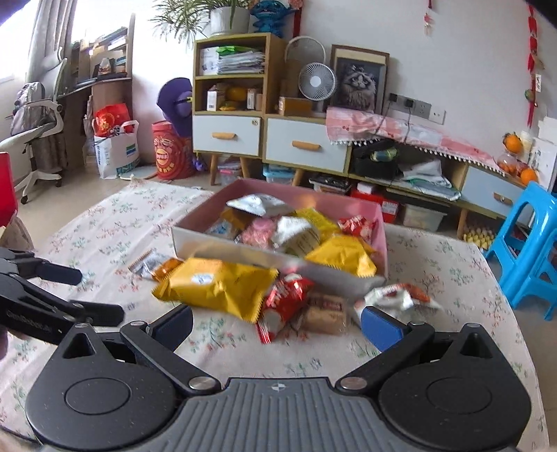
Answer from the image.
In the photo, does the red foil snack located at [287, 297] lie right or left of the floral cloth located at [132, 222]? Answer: Right.
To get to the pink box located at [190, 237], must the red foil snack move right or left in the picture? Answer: Left.
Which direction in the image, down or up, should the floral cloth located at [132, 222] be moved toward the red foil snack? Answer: Down.
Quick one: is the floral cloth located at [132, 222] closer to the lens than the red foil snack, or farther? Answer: Farther.
